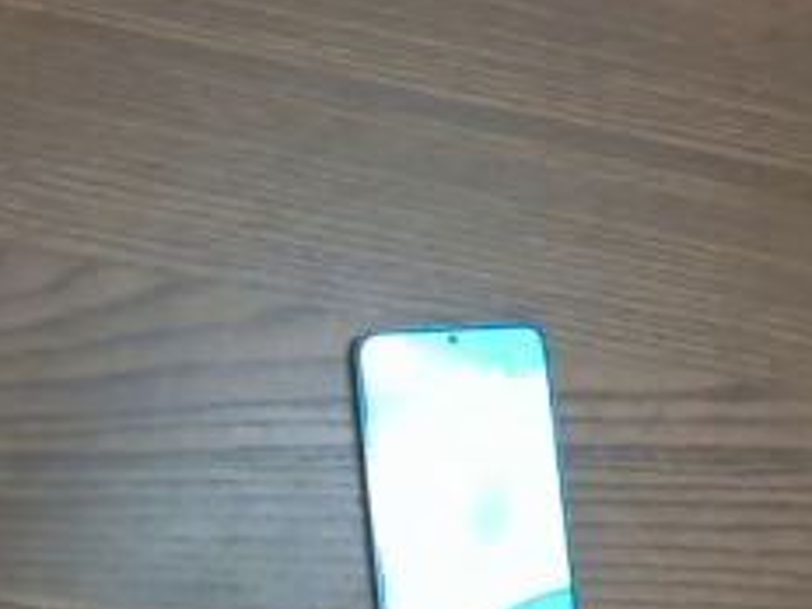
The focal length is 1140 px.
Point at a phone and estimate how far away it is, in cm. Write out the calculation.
Pixel: (449, 379)
Edges: (371, 551), (566, 530)
Apparent span = sqrt((566 - 371)^2 + (551 - 530)^2) = 196 px
Physical span ≈ 7.4 cm
Depth = focal length * physical span / apparent span = 1140 * 7.4 / 196 = 43.0 cm
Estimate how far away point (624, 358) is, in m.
0.447
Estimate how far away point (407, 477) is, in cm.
41.4
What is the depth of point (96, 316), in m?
0.406
